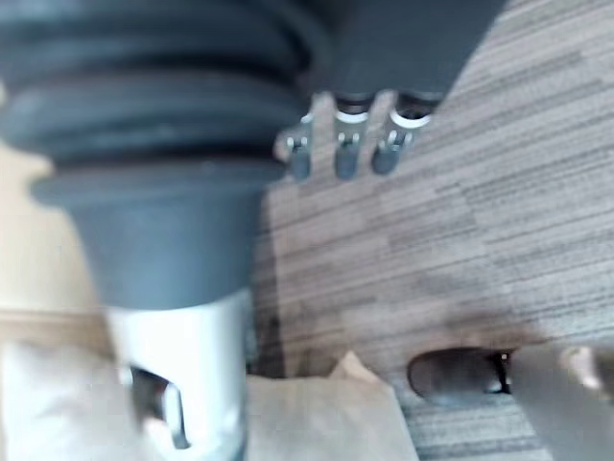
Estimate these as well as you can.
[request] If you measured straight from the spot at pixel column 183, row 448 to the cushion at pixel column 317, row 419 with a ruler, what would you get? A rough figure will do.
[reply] About 5 inches apart.
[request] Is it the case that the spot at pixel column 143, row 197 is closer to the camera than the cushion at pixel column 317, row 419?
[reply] yep
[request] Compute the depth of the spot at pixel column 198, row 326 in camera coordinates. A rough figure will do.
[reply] The spot at pixel column 198, row 326 sits about 4 inches away.
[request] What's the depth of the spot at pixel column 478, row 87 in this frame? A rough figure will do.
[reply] 21 inches or so.
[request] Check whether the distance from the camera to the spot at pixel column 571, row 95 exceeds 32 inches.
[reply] nope
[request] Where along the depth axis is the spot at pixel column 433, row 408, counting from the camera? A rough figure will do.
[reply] It's about 15 inches away.
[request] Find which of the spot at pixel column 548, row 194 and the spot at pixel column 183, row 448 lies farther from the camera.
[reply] The spot at pixel column 548, row 194 is the more distant one.
